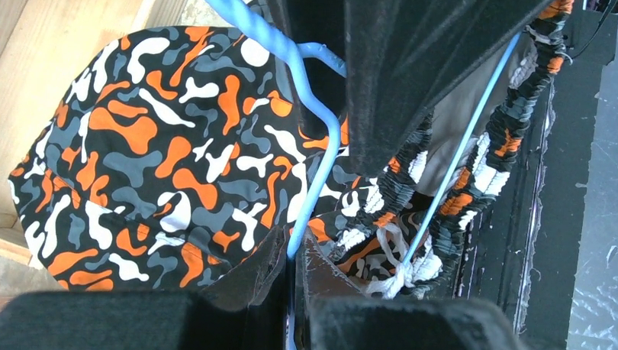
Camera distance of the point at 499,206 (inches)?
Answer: 14.1 in.
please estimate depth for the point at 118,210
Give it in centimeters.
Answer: 35.2 cm.
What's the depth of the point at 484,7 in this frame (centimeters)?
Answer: 7.1 cm.
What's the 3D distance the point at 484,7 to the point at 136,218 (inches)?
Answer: 14.6 in.
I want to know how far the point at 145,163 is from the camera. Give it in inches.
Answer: 14.2 in.
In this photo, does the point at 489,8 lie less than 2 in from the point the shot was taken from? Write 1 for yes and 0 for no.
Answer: 0
